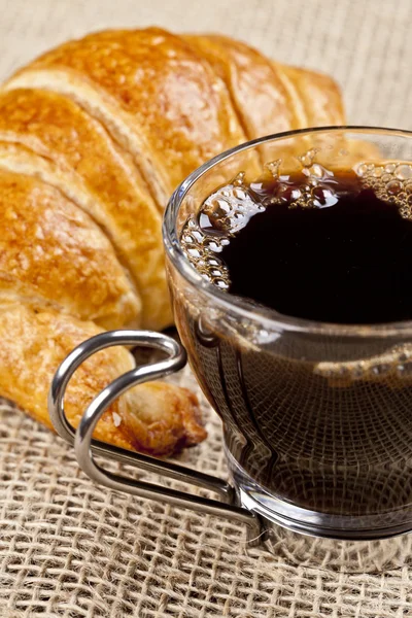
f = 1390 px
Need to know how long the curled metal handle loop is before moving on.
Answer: I'd say 4.8 cm.
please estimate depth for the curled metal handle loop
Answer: That's 26.2 cm.
